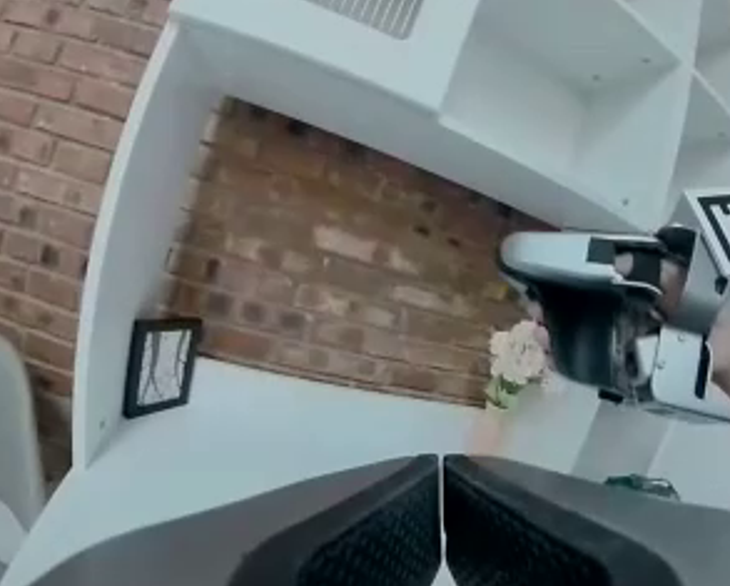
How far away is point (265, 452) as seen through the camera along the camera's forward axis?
1.895 ft

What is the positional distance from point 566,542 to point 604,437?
90.1 cm

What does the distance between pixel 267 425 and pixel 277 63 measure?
1.815ft

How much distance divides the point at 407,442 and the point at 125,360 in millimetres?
493

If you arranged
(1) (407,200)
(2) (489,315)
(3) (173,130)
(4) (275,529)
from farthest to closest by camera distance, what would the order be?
(2) (489,315)
(1) (407,200)
(3) (173,130)
(4) (275,529)

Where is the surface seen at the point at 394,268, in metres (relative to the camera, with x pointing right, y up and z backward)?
(0.057, 0.049, -0.737)

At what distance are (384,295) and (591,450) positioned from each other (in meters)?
0.619

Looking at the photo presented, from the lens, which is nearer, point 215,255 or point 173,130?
point 173,130

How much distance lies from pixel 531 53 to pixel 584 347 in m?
0.659

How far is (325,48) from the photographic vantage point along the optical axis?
33.7cm

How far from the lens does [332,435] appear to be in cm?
66.9

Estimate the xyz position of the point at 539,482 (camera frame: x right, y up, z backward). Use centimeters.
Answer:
(4.3, -5.0, -8.4)

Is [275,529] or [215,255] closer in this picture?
[275,529]

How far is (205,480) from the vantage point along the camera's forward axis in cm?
47.4

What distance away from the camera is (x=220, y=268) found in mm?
677

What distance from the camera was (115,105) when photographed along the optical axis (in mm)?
580

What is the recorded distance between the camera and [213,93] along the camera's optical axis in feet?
1.707

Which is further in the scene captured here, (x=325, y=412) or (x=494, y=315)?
(x=494, y=315)

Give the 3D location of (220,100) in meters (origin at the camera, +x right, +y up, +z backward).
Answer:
(-0.259, 0.324, -0.605)

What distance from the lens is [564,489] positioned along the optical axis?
0.260 feet

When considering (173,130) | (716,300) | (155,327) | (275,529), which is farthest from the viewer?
(155,327)

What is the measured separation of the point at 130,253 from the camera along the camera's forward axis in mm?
428

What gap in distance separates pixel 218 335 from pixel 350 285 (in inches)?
10.38
